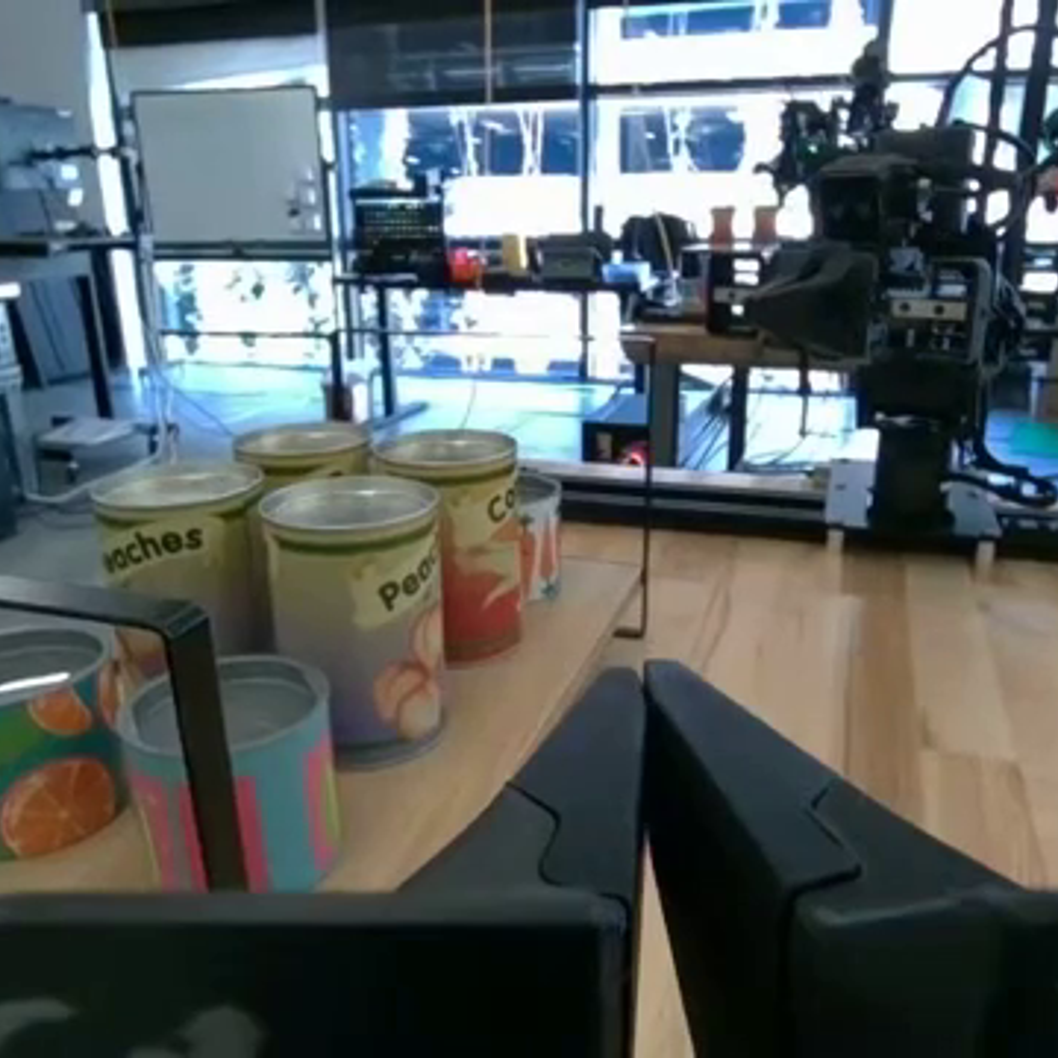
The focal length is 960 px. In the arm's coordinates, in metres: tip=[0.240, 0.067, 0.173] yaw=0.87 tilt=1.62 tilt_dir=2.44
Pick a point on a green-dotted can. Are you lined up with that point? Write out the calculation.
Green-dotted can: pixel (168, 509)
Where the gripper would land, going straight down: below the picture
Gap right in the picture: about -0.151 m
Gap up in the picture: about 0.243 m
Picture right, in the arm's axes = (cos(yaw), sin(yaw)) = (cos(0.87), sin(0.87)) = (0.645, 0.764)
Picture up, in the arm's axes = (-sin(yaw), cos(yaw)) = (-0.764, 0.645)
Move = gap right * picture right + gap up * picture up = -0.151 * (0.645, 0.764) + 0.243 * (-0.764, 0.645) = (-0.283, 0.041) m
Goal = tip + move = (0.240, 0.067) + (-0.283, 0.041) = (-0.043, 0.108) m
Length of the move = sqrt((-0.283)^2 + 0.041^2) = 0.286 m
Lined up (within 0.02 m)? 0.286 >= 0.02, so no
